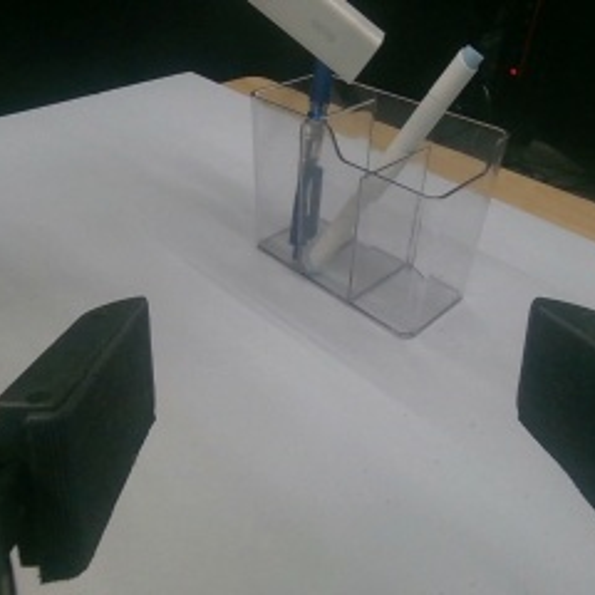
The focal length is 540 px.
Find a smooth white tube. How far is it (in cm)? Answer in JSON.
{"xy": [462, 68], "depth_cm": 25.9}
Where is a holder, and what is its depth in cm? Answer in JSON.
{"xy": [368, 226], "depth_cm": 27.4}
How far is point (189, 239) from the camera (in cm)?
36.8
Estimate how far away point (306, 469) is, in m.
0.229
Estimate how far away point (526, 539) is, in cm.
20.5
